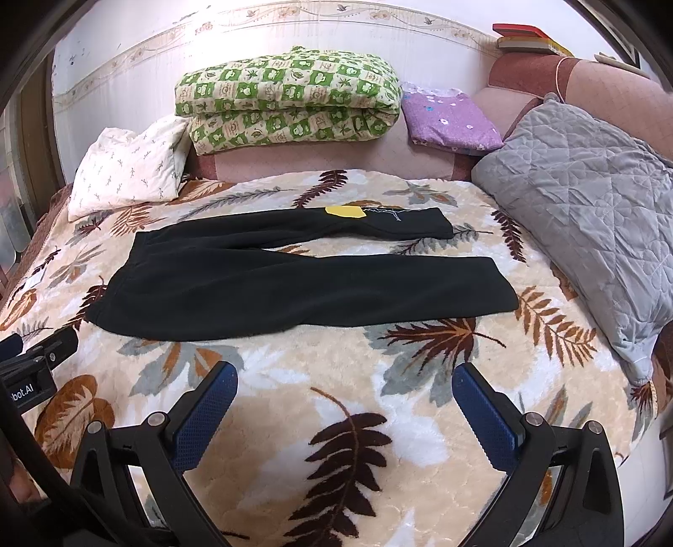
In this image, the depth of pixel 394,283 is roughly 11 inches.
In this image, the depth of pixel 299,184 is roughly 21 inches.
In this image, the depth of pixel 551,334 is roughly 9 inches.
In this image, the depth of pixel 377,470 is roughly 6 inches.
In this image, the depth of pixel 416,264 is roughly 12 inches.
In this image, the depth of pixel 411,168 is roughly 23 inches.
